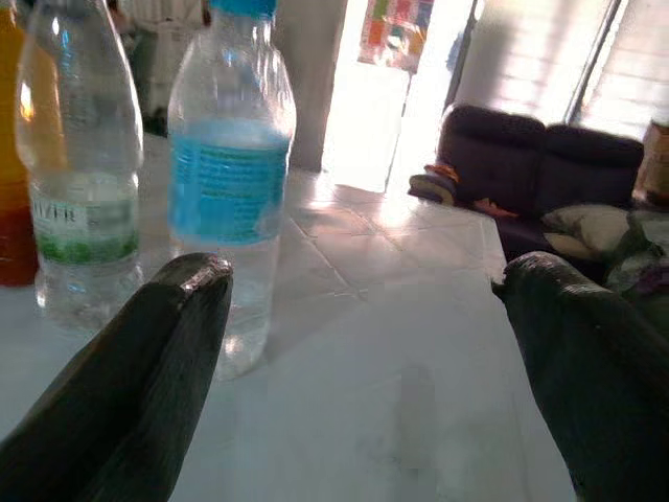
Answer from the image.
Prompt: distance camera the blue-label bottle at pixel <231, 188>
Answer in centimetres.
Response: 18.9 cm or so.

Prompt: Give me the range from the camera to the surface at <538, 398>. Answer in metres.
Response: 0.084 m from the camera.

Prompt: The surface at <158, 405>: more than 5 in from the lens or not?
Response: No.

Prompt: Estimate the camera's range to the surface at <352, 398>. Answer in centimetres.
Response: Roughly 24.8 cm.

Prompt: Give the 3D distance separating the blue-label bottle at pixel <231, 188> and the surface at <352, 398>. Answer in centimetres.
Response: It comes to 14.2 cm.

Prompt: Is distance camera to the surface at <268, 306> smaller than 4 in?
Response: No.

